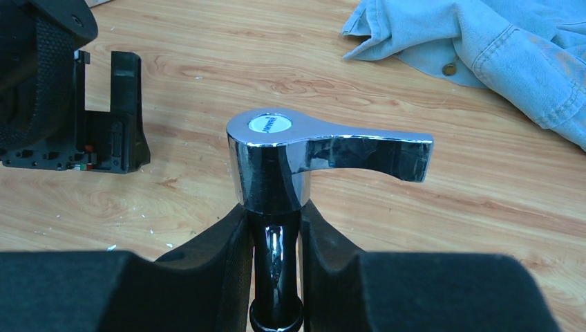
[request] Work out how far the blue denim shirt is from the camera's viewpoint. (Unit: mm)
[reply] 334 mm
